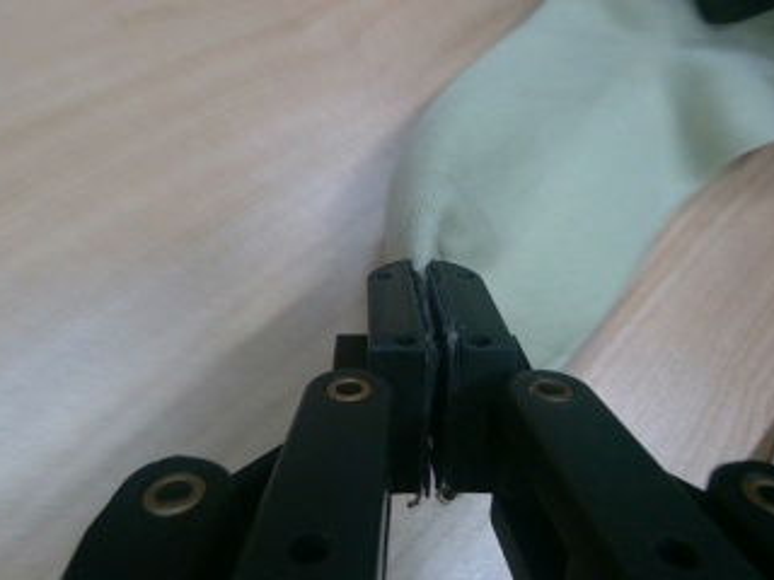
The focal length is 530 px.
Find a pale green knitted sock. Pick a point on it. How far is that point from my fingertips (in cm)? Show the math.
Where the fingertips would meet: pixel (415, 325), depth: about 11.4 cm
Pale green knitted sock: pixel (598, 114), depth: about 16.9 cm
Ahead = object depth - fingertip depth = 16.9 - 11.4 = 5.5 cm
Right of the fingertips: about 6.4 cm
Down from the fingertips: about -6.4 cm
Total distance = sqrt(ahead^2 + right^2 + down^2) = sqrt(5.5^2 + 6.4^2 + (-6.4)^2) = 10.6 cm
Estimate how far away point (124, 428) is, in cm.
12.1
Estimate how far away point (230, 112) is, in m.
0.158
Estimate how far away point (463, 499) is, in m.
0.126
